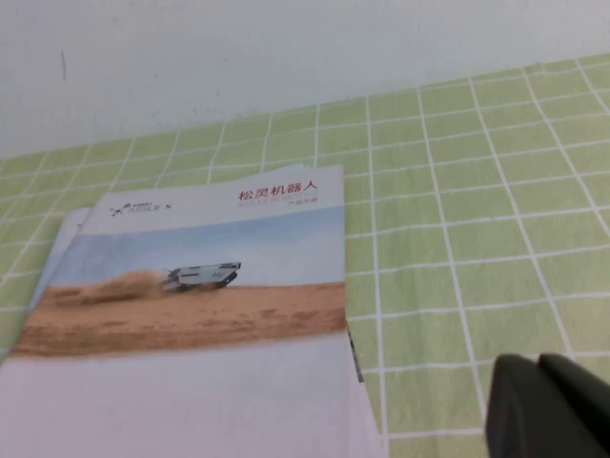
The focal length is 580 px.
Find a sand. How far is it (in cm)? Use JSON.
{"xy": [119, 315], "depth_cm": 38.7}
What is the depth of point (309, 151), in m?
0.520
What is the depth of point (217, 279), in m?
0.397
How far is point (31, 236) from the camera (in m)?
0.503
